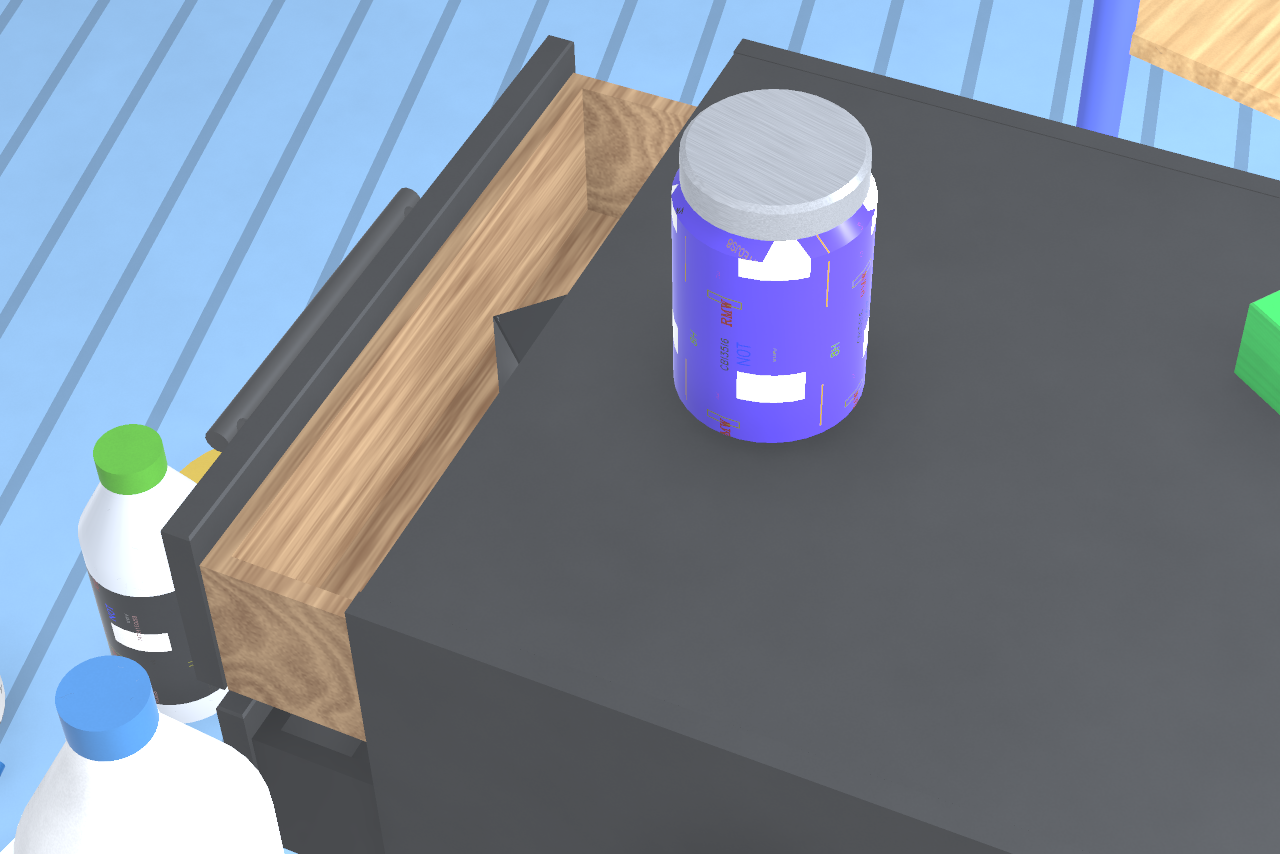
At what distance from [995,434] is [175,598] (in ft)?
1.353

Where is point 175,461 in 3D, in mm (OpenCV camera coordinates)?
(-241, 18, 1254)

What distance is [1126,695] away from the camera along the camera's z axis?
76.1 centimetres

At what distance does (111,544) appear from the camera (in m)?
1.057

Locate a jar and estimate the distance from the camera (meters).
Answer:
(772, 265), 0.771 meters

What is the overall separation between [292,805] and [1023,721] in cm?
31.5

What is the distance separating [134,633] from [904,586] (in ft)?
1.426

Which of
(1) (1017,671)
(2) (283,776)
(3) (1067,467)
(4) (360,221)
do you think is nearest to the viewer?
(1) (1017,671)

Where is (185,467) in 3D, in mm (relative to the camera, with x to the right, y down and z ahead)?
(-229, 20, 1219)

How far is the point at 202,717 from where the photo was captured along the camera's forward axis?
1139 mm

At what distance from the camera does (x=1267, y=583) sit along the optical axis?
792 millimetres

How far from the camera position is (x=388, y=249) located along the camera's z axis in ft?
3.046

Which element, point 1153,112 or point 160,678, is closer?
point 160,678

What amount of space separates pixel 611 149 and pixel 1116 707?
38.3 cm

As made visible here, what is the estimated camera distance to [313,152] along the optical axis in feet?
4.670

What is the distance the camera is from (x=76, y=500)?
48.70 inches

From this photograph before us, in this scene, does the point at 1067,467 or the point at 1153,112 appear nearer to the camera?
the point at 1067,467

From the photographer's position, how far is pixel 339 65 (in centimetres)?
148.0
